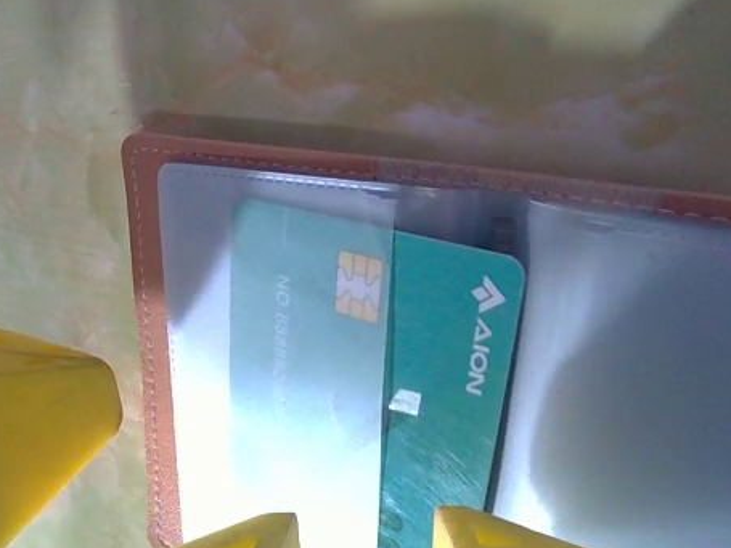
Compared to the darker card near 447,471, does the paler card near 304,360 lie to the left or the right in this wrist-camera image? Format: JSON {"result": "left"}
In the camera view, which horizontal direction from the gripper is the credit cards near 455,392 in? Format: JSON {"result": "right"}
Looking at the frame, which way is the darker card near 447,471 from the paler card near 304,360, up or down? Format: JSON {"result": "down"}
